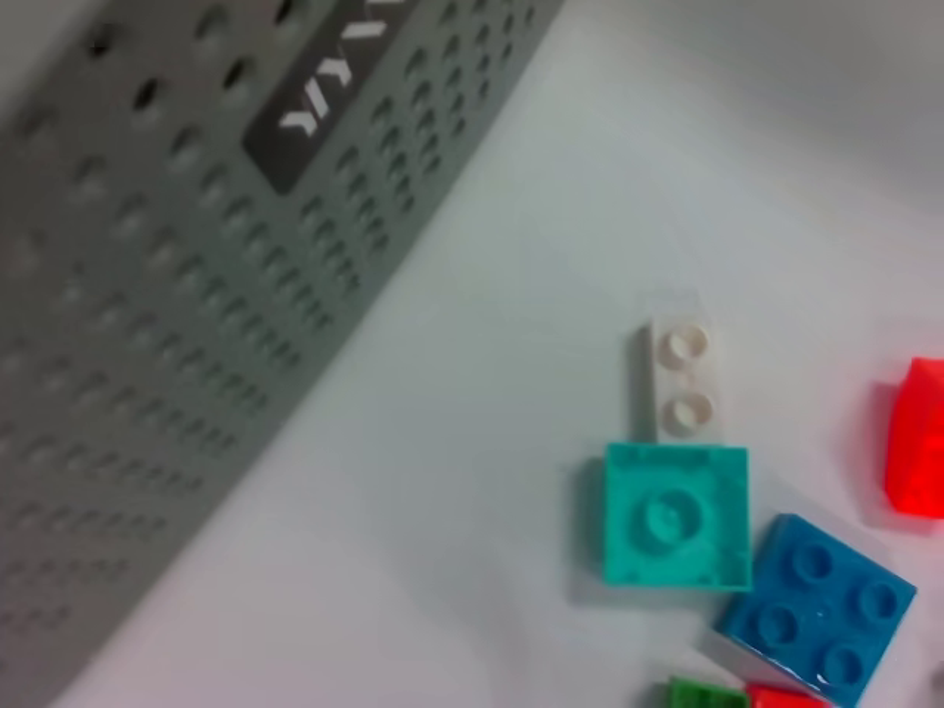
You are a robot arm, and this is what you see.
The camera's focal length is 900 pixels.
Measured end to end, the white block located at (683, 347) is approximately 3.1 cm.
In this image, the depth of the teal block located at (676, 516) is roughly 20.6 cm.
The estimated depth of the white block located at (683, 347) from the camera is 21.1 cm.
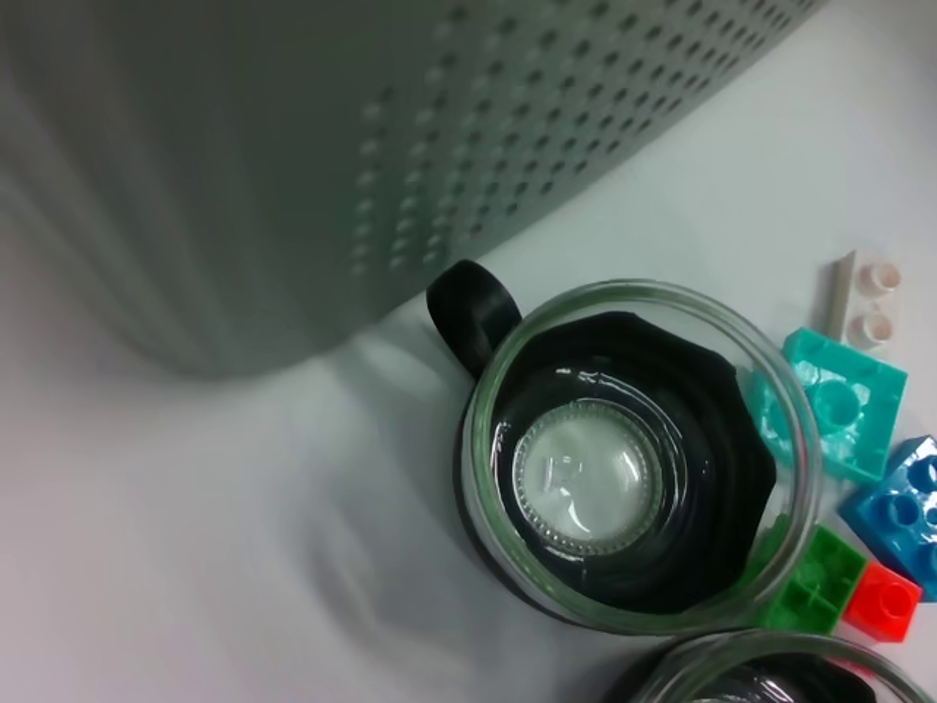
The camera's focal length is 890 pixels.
In this image, the depth of the red block located at (883, 604) is roughly 22.7 cm.
The estimated depth of the blue block located at (893, 513) from the camera is 23.3 cm.
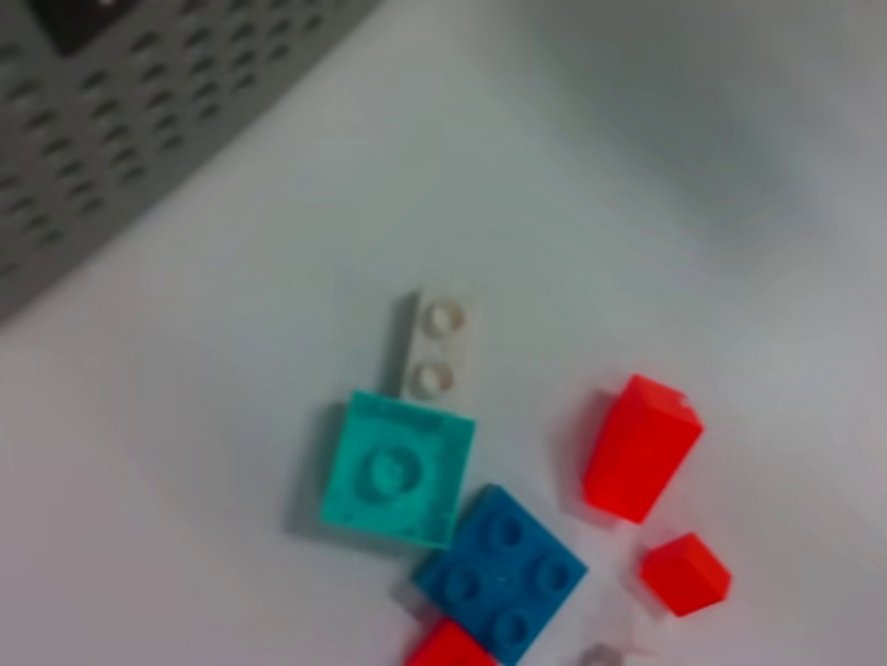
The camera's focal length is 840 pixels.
In this image, the depth of the blue block located at (503, 576) is roughly 20.6 cm.
The estimated depth of the white block located at (435, 380) from the camera is 21.0 cm.
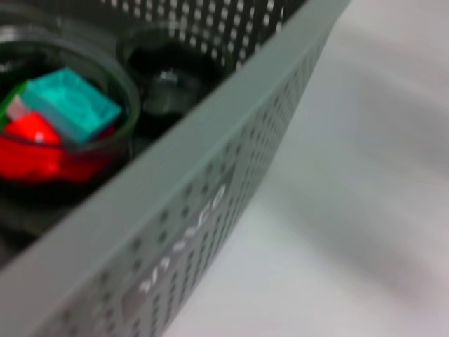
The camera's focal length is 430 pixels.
In this image, the depth of the blue block located at (74, 107) is roughly 19.1 cm.
The estimated depth of the grey storage bin located at (114, 272) from the camera is 9.3 cm.
